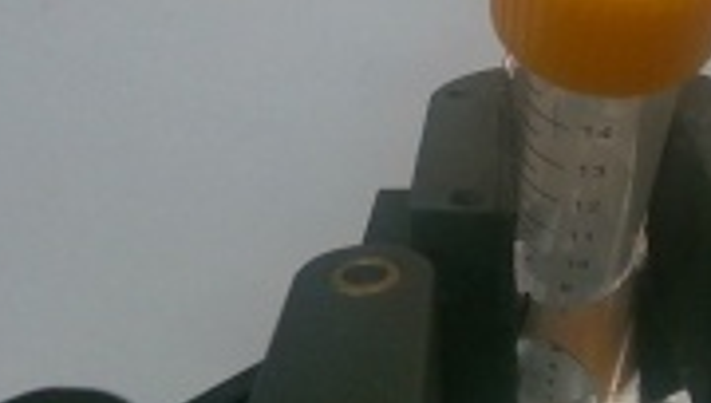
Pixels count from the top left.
Q: What distance is there between the orange-capped tube located at (x=602, y=77) and the spot at (x=238, y=353), in cm? No need to be exact.
A: 14 cm
Q: How far are the spot at (x=649, y=41) and the spot at (x=290, y=246) from each other, in cm? No need to be exact.
A: 15 cm
Q: Which is closer to the camera if you compare the orange-capped tube located at (x=602, y=77) and the spot at (x=80, y=377)?
A: The orange-capped tube located at (x=602, y=77)
Q: From the camera's point of view, is the spot at (x=468, y=163) or the spot at (x=649, y=41) farther away?
A: The spot at (x=468, y=163)
Q: Is the separation between the spot at (x=37, y=57) and the camera under 12 cm? (Y/N)
A: N
Q: Let me know the depth of the spot at (x=416, y=298). In cm, please. No need to be exact.
A: 7 cm
